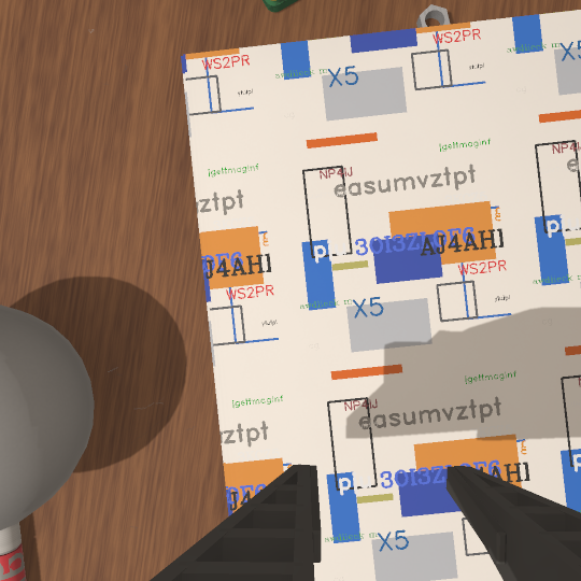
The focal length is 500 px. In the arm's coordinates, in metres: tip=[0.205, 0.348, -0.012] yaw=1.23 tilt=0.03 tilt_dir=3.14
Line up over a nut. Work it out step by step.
Nut: pixel (435, 14)
Spot straight below the gripper: (369, 446)
Gap right in the picture ≈ 0.024 m
Gap up in the picture ≈ 0.148 m
Picture right, in the arm's axes = (cos(yaw), sin(yaw)) = (cos(1.23), sin(1.23)) = (0.334, 0.942)
Picture up, in the arm's axes = (-sin(yaw), cos(yaw)) = (-0.942, 0.334)
Move = gap right × picture right + gap up × picture up = 0.024 × (0.334, 0.942) + 0.148 × (-0.942, 0.334) = (-0.131, 0.072) m
Goal = tip + move = (0.205, 0.348) + (-0.131, 0.072) = (0.074, 0.420) m
Distance to move = √((-0.131)² + 0.072²) = 0.149 m
Already lined up (within 0.02 m)? 0.149 ≥ 0.02, so no
